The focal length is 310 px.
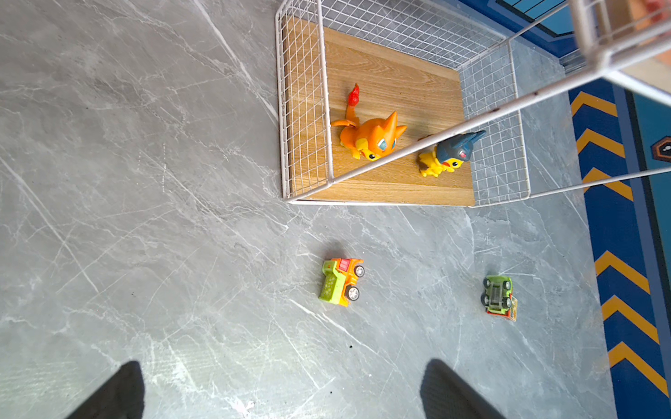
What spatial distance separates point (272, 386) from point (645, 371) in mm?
755

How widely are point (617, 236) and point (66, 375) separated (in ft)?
3.017

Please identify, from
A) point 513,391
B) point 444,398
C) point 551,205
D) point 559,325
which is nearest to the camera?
point 444,398

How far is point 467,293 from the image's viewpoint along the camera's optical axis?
45.7 centimetres

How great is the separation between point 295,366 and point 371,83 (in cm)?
31.2

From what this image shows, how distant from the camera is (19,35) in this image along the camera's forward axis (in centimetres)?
19.4

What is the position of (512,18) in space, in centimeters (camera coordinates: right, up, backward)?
(33.3, 34.6, -65.0)

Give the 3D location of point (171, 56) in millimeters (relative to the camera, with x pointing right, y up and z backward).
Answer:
(-152, 133, -259)

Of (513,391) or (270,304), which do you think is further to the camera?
(513,391)

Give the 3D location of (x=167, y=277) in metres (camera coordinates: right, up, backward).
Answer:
(-0.140, -0.053, -0.237)

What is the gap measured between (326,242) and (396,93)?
0.207 meters

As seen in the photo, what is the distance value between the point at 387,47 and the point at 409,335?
0.340 meters

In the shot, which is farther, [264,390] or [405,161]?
[405,161]

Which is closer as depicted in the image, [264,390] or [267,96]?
[264,390]

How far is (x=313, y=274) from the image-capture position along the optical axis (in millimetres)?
319

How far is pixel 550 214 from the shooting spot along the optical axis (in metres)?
0.619

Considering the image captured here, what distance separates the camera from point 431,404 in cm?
9.8

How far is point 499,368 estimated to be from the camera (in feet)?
1.559

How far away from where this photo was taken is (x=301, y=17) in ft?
1.109

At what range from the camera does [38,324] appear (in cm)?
18.4

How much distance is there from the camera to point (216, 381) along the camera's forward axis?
0.251 metres

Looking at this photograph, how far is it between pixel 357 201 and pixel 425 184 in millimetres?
113

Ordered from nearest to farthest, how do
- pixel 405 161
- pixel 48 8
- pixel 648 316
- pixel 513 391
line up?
pixel 48 8 → pixel 405 161 → pixel 513 391 → pixel 648 316
